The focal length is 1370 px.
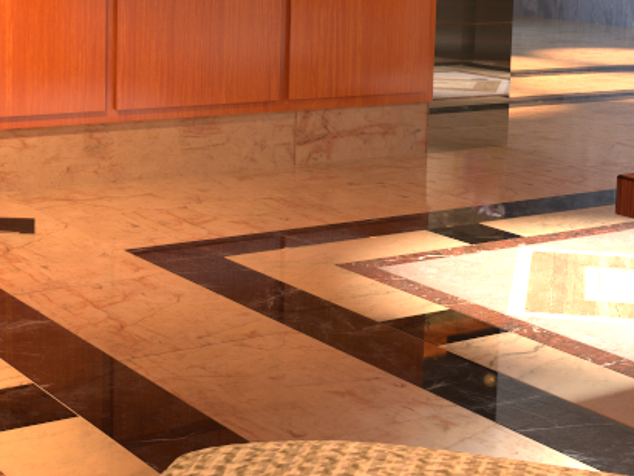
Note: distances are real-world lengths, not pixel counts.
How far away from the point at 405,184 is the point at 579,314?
1.86 m

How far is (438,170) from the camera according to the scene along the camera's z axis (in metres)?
5.86

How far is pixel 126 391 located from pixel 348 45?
10.1ft

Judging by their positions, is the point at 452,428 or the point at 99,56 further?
the point at 99,56

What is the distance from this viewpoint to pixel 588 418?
2.98 meters

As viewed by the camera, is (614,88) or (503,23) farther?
(614,88)

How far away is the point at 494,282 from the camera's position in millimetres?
4067

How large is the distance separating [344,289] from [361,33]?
2220mm

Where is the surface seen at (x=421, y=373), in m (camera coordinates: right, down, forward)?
(0.24, 0.31, 3.24)

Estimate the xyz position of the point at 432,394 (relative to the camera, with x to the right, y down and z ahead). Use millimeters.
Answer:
(256, 345, 3099)

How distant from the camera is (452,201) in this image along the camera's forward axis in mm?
5215

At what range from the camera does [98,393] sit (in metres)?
3.06

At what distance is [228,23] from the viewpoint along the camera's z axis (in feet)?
18.1

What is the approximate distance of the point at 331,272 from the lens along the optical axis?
412cm

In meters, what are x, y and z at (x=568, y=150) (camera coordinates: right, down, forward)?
(1.19, -0.41, 6.48)

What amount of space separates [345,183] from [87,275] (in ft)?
5.69

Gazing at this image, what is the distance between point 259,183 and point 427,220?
877 mm

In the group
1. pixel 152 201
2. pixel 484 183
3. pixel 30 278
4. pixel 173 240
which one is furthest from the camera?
pixel 484 183

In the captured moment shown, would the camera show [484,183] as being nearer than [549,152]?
Yes

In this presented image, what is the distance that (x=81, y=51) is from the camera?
204 inches

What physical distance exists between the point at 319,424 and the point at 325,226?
1883 millimetres

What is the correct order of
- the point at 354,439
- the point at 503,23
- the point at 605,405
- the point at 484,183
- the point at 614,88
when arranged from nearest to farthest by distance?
the point at 354,439
the point at 605,405
the point at 484,183
the point at 503,23
the point at 614,88

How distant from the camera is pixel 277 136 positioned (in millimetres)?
5830
